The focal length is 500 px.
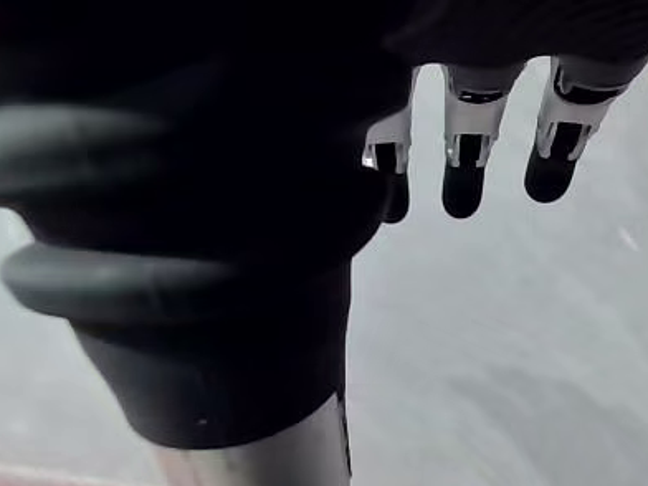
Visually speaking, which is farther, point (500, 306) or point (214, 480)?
point (500, 306)

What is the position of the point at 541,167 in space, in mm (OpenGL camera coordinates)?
(72, 25, -161)

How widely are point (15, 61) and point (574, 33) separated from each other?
0.231 feet

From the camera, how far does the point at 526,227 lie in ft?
0.972

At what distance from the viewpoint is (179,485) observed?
6.4 centimetres

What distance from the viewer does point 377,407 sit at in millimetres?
228

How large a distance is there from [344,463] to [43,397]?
0.174 m

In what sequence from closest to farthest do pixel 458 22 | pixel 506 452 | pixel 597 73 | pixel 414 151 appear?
pixel 458 22
pixel 597 73
pixel 506 452
pixel 414 151

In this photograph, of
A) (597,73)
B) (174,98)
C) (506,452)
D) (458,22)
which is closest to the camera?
(174,98)

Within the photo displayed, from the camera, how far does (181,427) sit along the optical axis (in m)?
0.058

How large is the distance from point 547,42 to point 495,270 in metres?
0.217

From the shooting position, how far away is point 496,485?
0.223 metres

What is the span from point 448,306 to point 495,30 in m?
0.204

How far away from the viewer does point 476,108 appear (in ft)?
0.455

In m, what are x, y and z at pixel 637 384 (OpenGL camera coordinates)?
(0.185, -0.082, -0.265)

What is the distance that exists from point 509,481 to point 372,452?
0.073 m

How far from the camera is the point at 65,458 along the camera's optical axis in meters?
0.195

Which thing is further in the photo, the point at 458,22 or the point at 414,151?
the point at 414,151

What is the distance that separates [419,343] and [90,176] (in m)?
0.218

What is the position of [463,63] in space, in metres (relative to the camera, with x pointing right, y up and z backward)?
(0.022, 0.028, -0.080)

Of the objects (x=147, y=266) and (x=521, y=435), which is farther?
(x=521, y=435)

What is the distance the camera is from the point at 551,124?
0.142 metres

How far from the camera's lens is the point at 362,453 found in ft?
0.710
